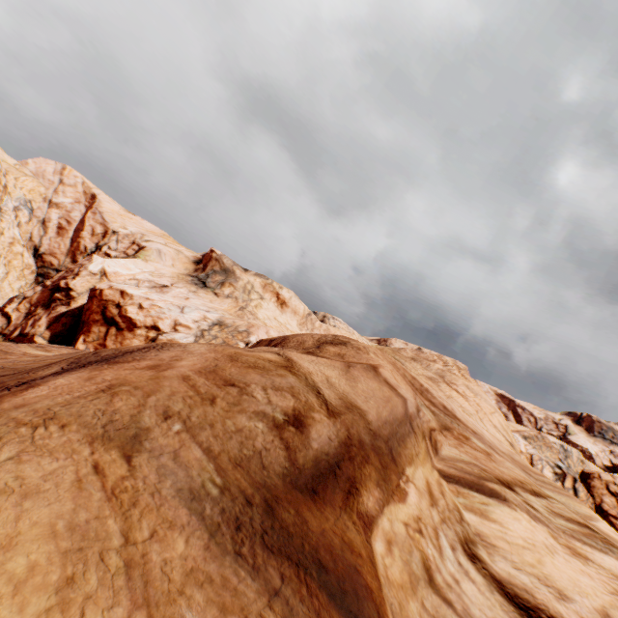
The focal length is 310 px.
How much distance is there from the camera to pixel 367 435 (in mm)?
3891

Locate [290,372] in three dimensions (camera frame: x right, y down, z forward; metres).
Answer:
(-0.27, 0.90, 4.42)

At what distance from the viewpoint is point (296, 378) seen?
169 inches

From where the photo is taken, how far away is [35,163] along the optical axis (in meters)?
37.5

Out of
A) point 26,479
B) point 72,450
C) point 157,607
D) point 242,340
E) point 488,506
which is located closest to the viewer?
point 157,607

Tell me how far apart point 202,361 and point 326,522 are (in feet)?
8.60

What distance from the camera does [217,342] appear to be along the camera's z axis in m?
23.5

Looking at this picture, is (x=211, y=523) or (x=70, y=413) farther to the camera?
(x=70, y=413)

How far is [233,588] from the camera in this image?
172 centimetres

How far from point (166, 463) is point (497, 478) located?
16.8ft

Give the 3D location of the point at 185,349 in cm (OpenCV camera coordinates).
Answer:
(-196, 64, 491)

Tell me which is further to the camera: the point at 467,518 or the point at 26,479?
the point at 467,518

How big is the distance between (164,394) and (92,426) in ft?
2.83

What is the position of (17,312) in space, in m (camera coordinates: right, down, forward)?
(-24.61, 0.29, 26.12)

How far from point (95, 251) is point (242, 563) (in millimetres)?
40784

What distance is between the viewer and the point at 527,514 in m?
4.32

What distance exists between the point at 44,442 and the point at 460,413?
26.7 ft

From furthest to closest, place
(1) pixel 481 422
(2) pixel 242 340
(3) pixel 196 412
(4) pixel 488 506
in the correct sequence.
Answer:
(2) pixel 242 340 > (1) pixel 481 422 > (4) pixel 488 506 > (3) pixel 196 412

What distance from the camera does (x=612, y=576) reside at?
11.7 feet

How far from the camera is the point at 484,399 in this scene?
1101 cm

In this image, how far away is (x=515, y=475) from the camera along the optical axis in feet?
17.8

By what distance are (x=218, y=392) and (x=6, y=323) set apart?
32.9 meters
